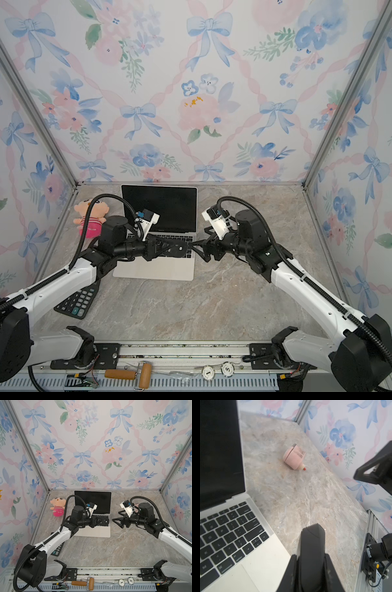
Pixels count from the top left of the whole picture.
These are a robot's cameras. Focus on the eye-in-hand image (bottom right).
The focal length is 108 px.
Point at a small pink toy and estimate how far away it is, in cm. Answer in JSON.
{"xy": [293, 458], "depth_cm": 40.1}
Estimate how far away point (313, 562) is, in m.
0.07
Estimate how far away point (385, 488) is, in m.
0.19
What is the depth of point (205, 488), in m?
0.20
